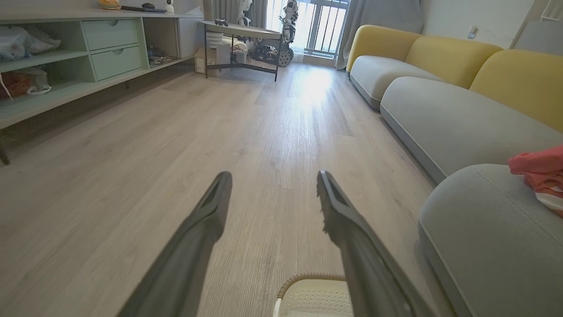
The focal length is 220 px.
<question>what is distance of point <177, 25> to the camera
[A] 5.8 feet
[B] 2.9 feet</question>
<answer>A</answer>
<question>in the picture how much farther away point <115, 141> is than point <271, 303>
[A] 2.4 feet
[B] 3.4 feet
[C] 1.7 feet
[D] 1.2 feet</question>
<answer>C</answer>
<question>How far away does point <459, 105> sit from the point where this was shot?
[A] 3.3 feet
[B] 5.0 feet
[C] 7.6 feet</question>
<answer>A</answer>
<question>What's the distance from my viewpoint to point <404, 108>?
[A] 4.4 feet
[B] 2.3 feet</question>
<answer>A</answer>
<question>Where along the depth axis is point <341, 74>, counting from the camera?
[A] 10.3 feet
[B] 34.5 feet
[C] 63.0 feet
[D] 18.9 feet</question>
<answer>A</answer>
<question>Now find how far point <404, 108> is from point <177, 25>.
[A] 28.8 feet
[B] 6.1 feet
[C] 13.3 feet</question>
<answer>B</answer>
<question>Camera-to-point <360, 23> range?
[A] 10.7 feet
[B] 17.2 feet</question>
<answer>A</answer>
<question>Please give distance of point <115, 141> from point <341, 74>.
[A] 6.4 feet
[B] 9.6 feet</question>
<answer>B</answer>
